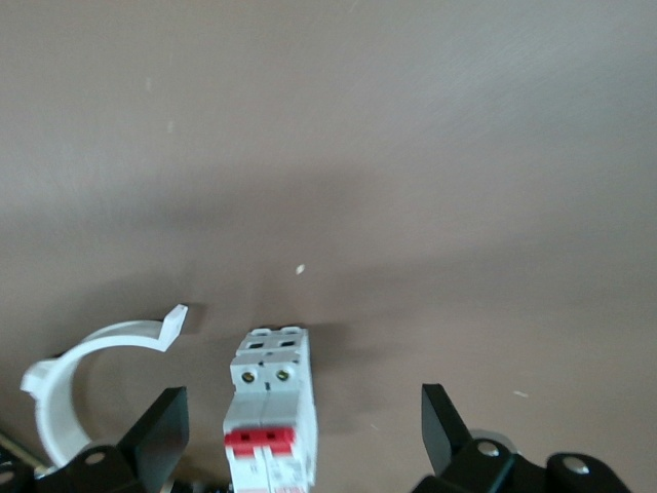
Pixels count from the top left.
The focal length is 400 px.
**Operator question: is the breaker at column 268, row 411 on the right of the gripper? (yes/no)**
no

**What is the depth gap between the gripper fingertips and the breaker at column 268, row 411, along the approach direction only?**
Approx. 21 millimetres.

